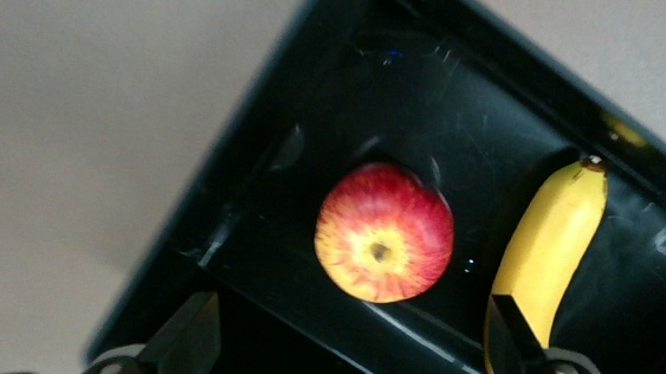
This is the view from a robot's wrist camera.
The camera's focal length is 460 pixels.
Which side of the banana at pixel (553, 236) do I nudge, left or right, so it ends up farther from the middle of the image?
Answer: left
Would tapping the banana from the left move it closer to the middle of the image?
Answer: no
